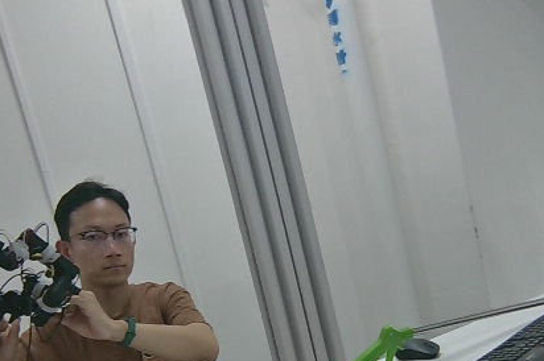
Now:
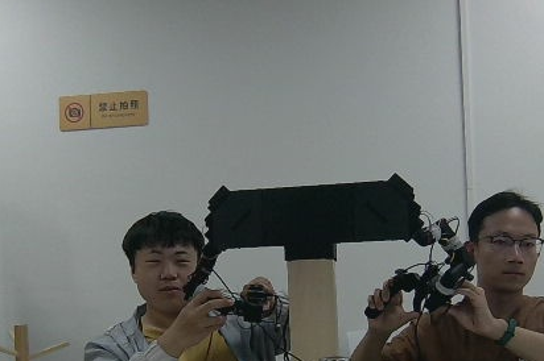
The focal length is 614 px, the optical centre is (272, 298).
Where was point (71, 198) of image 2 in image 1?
out of view
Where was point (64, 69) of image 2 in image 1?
out of view
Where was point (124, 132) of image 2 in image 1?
out of view
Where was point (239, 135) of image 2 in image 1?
out of view
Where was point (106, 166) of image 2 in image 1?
out of view
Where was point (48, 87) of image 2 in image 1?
out of view
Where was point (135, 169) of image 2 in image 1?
out of view
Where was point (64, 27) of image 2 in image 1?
out of view
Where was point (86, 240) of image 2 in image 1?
out of view
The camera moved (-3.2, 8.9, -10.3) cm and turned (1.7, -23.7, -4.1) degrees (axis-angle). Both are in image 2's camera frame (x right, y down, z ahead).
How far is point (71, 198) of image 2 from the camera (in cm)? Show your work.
In image 1: out of view, so can't triangulate
Estimated depth ≈ 272.4 cm
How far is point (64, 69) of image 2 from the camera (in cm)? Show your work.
In image 1: out of view, so can't triangulate
Estimated depth ≈ 273.2 cm
